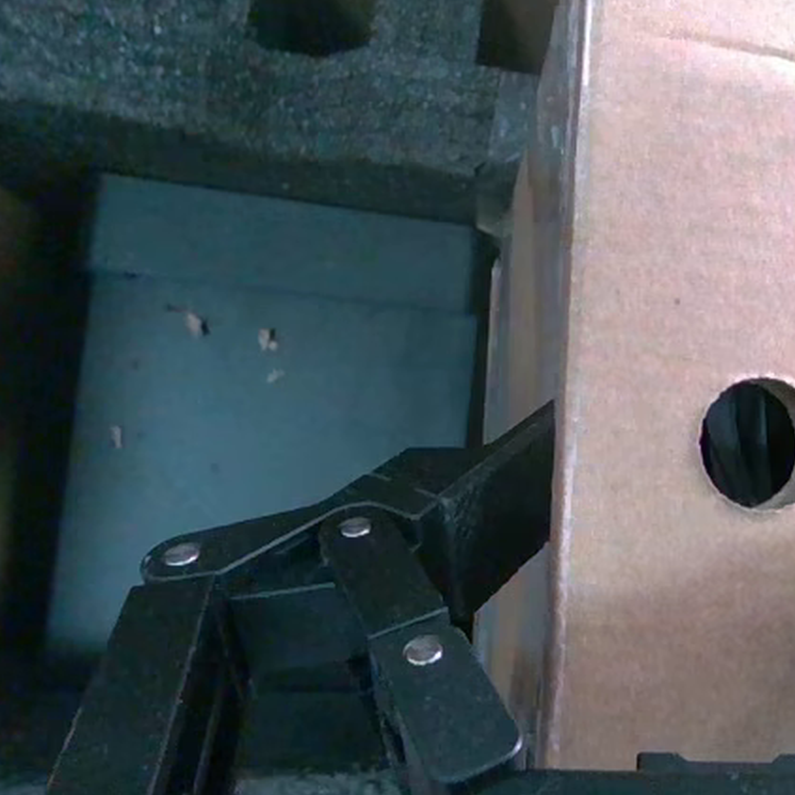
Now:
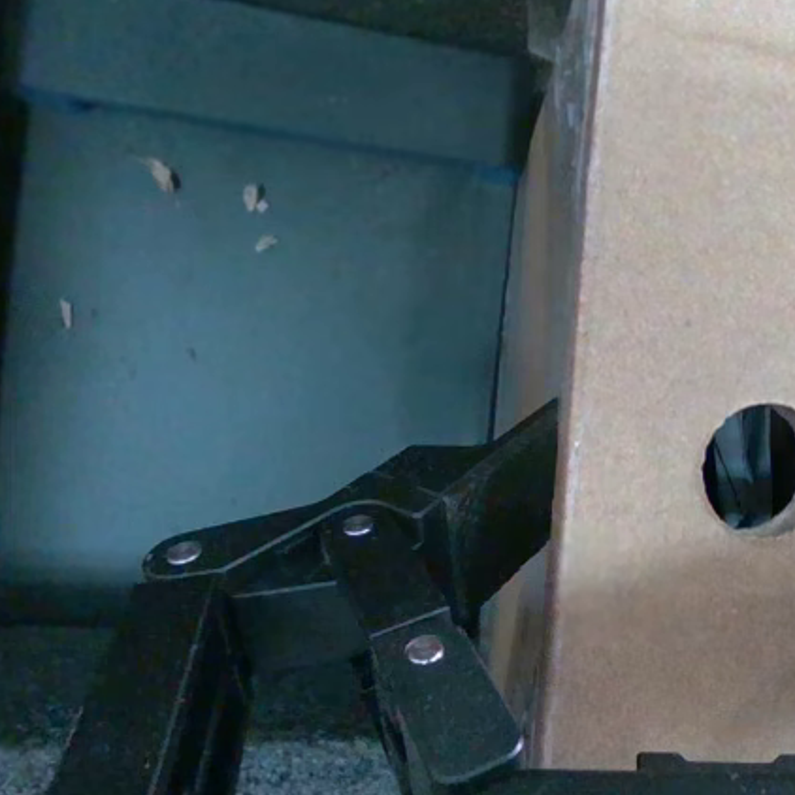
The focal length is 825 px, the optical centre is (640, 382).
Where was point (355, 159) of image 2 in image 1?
[347, 306]
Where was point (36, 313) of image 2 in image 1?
[93, 436]
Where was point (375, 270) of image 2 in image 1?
[363, 394]
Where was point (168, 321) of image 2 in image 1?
[196, 440]
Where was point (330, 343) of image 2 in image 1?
[326, 455]
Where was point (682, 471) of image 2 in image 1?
moved
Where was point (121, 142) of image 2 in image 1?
[163, 300]
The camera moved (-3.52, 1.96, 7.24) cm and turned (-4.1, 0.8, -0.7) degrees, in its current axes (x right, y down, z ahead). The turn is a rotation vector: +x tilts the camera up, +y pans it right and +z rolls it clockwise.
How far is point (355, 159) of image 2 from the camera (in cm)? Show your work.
Match in image 1: (347, 306)
Lens distortion: small
Corrected for the turn = (347, 306) rotated by (4.1, -0.8, 0.7) degrees = (332, 242)
Shift in y = 242 − 159 = 83 px
Pixels from centre = 242 − 382 = -140 px
Depth = (focal length × move down − pixels from centre × move ahead) ÷ shift = (825 × 1.96 − (-140) × 7.24) ÷ 83 = (1617 − (-1013.6)) ÷ 83 = 2630.6 ÷ 83 = 31.7 cm
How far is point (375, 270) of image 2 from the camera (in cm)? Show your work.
Match in image 1: (363, 394)
Lens distortion: small
Corrected for the turn = (363, 394) rotated by (4.1, -0.8, 0.7) degrees = (350, 331)
Shift in y = 331 − 270 = 61 px
Pixels from centre = 331 − 382 = -51 px
Depth = (focal length × move down − pixels from centre × move ahead) ÷ shift = (825 × 1.96 − (-51) × 7.24) ÷ 61 = (1617 − (-369.24)) ÷ 61 = 1986.24 ÷ 61 = 32.6 cm
